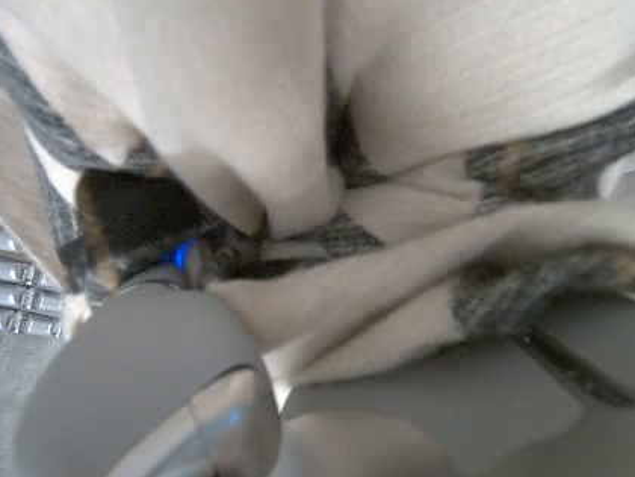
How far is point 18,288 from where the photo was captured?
26.8 centimetres

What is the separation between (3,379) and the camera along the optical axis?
65.4cm

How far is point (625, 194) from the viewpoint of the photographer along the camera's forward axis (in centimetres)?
28.3

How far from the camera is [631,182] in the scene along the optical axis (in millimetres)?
284

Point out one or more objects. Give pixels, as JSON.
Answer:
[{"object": "cloth", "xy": [425, 229]}]
